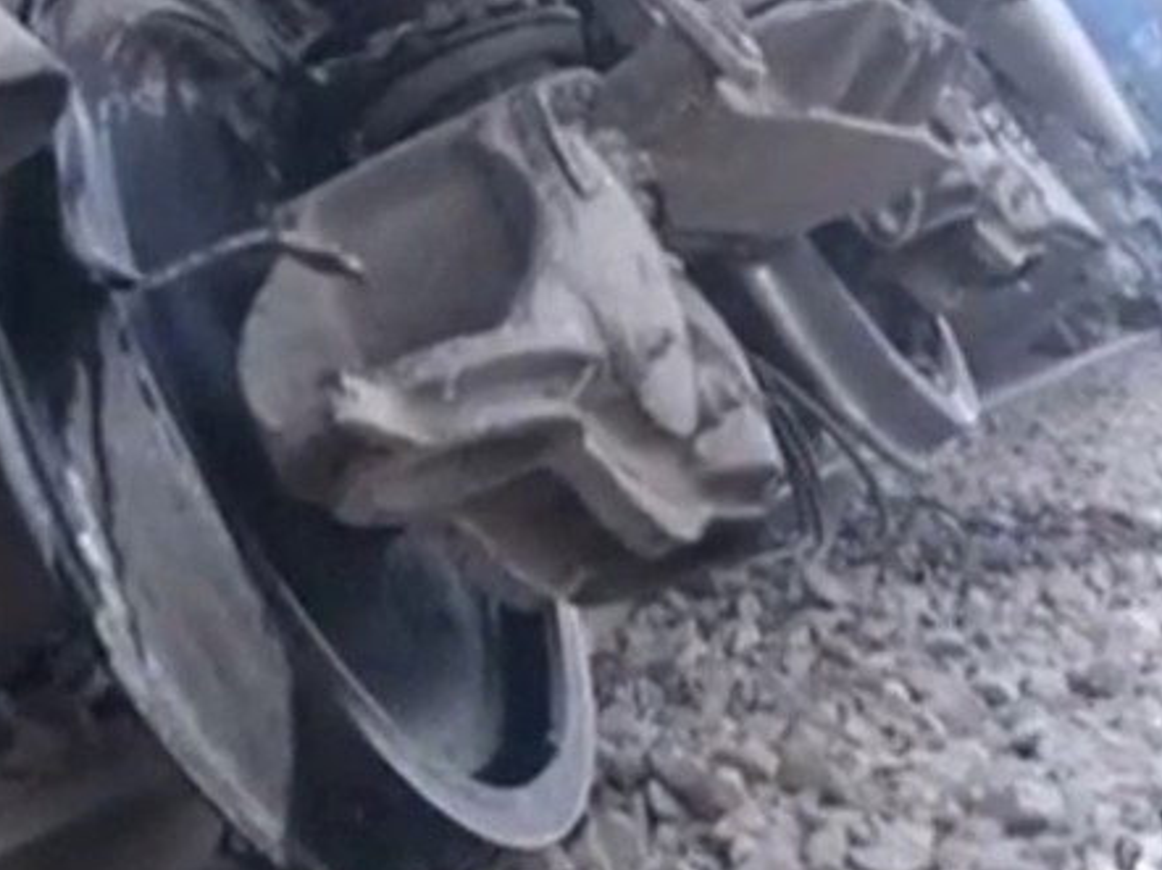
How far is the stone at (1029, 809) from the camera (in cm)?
358.6
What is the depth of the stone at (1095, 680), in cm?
450.8
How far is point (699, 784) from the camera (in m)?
3.344
